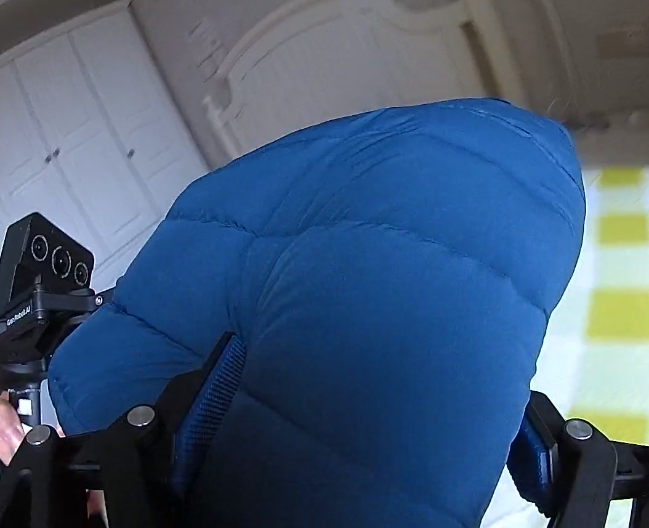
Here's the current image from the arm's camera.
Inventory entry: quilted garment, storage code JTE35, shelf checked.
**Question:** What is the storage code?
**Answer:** JTE35

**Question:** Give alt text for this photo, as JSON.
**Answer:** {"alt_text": "A puffy blue quilted item fills the view between black gripper jaws in a bedroom."}

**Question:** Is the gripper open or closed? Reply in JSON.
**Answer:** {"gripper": "open"}

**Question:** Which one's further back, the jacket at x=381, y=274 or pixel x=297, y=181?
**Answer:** pixel x=297, y=181

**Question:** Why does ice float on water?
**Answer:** Ice floats because it is less dense than liquid water.

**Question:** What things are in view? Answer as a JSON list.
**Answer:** ["blue quilted padded item", "black gripper jaws", "black camera device", "white wardrobe", "cream headboard", "yellow and white checked bedding"]

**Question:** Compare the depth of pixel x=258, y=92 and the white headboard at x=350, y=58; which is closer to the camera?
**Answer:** white headboard at x=350, y=58

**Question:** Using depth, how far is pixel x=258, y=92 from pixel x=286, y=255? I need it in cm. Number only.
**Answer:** 159.8

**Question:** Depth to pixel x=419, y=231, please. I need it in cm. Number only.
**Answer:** 9.5

